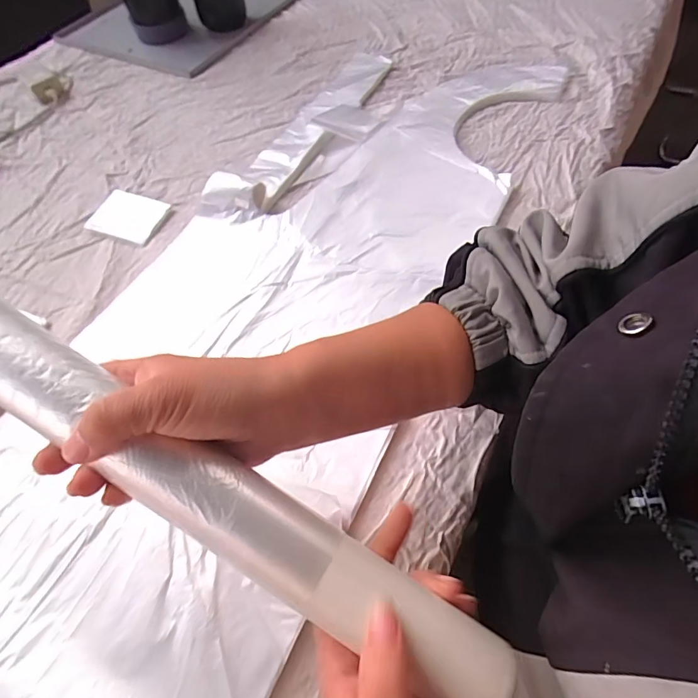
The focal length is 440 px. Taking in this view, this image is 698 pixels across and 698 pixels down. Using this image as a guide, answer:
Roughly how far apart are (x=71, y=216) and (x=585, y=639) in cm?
62.0

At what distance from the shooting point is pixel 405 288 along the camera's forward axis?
1.389ft

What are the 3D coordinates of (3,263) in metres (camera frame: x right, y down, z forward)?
(-0.389, -0.096, 0.491)

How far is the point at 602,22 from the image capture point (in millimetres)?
662

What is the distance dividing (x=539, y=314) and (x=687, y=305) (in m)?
0.098

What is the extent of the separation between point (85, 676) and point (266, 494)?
193 mm

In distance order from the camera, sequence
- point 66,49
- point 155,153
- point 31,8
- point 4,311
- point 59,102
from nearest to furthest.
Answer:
point 4,311 → point 155,153 → point 59,102 → point 66,49 → point 31,8

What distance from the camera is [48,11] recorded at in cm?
115.0

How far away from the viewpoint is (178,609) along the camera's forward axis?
290mm

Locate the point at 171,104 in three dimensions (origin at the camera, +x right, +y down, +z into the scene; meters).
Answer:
(-0.264, -0.364, 0.650)

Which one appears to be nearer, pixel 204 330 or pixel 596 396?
pixel 596 396

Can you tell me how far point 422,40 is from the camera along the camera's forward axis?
674 mm

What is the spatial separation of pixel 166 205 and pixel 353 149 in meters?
0.237

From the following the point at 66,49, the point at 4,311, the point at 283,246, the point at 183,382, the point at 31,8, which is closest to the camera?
the point at 183,382

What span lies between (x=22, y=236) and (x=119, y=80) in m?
0.348

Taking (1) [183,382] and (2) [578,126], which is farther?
(2) [578,126]

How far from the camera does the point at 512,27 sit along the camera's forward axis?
683mm

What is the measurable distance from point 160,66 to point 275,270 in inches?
21.70

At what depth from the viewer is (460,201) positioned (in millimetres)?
481

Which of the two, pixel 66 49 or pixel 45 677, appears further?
pixel 66 49

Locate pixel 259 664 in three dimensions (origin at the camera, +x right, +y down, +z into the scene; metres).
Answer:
(-0.055, 0.195, 0.270)

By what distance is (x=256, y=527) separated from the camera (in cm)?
20.0

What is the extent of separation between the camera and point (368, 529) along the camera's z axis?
31.4 cm
